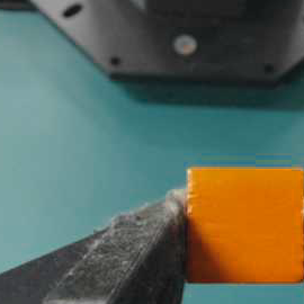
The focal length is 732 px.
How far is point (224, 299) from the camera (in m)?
0.311
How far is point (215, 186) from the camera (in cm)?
15.6
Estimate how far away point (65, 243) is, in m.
0.316
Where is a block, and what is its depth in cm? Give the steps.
Pixel: (245, 223)
Edge pixels: (245, 168), (245, 283)
Apparent size = 283 − 168 = 115 px
Real size ≈ 2.5 cm
Depth = focal length × real size ÷ apparent size = 732 × 2.5 ÷ 115 = 15.9 cm
